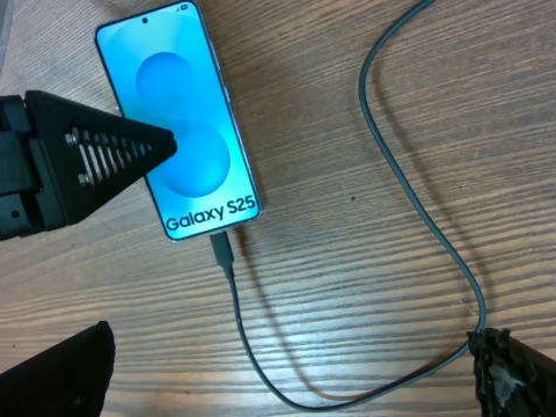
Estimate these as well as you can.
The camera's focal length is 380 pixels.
Looking at this photo, what's the depth of the surface at (292,102)? A rough figure will do.
Close to 235mm.
Depth of the surface at (15,158) from the viewer? A rough figure will do.
It's roughly 176mm from the lens.
what's the real distance the surface at (15,158) to the surface at (423,137)
A rough figure will do.
Approximately 207mm.
Estimate depth: the surface at (423,137). A rough figure will do.
Estimated at 212mm.
